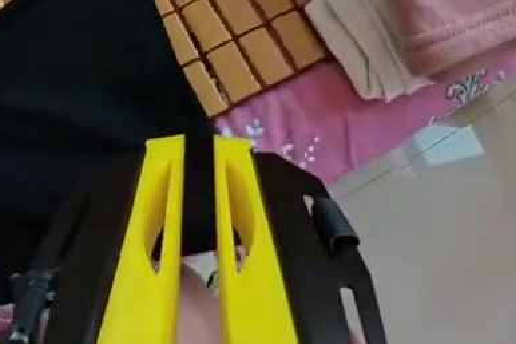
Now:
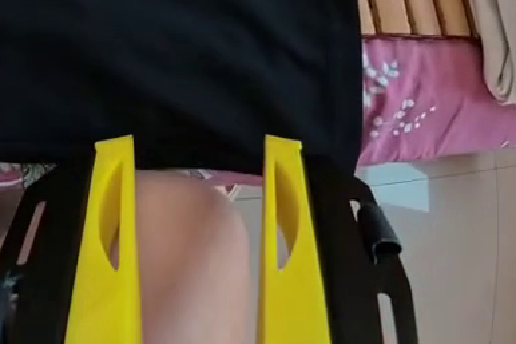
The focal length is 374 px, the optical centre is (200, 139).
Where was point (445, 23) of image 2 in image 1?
[294, 58]
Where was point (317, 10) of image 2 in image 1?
[169, 112]
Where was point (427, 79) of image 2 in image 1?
[295, 119]
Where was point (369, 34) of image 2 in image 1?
[222, 110]
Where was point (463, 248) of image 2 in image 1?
[511, 185]
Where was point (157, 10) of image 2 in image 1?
[57, 167]
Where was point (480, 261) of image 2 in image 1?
out of view
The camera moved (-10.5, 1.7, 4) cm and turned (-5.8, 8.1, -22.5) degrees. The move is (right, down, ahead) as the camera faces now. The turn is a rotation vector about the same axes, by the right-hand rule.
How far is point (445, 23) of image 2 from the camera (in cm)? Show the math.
Same point in image 1: (294, 58)
Lens distortion: too large to triangulate
Estimated depth ≈ 19.8 cm
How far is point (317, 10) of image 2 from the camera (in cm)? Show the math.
Same point in image 1: (169, 112)
Lens distortion: too large to triangulate
Estimated depth ≈ 19.4 cm
